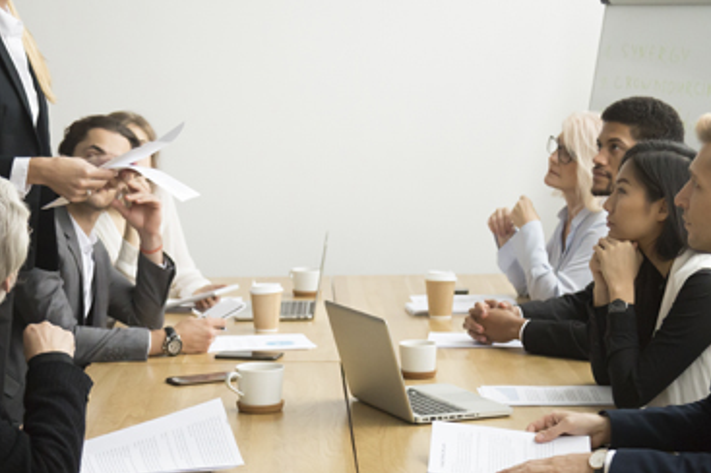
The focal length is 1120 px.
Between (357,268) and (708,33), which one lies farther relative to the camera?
(357,268)

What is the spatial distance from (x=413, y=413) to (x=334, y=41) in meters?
3.25

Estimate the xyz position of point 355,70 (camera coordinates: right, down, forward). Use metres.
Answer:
(0.00, -0.76, 5.13)

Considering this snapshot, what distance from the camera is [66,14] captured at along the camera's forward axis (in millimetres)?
5047

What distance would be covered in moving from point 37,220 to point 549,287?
1436 millimetres

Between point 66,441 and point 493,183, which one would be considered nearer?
point 66,441

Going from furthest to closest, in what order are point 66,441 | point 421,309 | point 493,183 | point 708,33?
point 493,183 > point 708,33 > point 421,309 > point 66,441

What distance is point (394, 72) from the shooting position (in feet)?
16.8

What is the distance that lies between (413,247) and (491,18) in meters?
1.11

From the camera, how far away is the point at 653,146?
245 cm

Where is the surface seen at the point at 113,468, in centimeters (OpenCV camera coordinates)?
(-39, 37, 185)

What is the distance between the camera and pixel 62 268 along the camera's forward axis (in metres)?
2.73

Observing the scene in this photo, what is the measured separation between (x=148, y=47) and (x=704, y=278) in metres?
3.46

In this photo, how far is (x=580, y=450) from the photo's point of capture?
1.90 metres

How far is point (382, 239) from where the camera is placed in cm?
522

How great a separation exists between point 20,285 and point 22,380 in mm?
210

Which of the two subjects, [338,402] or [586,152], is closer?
[338,402]

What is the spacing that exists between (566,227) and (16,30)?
1.79 m

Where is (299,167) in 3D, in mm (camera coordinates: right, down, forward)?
(-258, -319, 5189)

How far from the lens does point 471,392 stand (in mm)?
2315

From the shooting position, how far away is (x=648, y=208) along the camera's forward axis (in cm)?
237

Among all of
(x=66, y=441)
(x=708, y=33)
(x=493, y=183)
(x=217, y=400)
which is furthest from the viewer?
(x=493, y=183)

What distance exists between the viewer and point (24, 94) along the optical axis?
2.70 metres
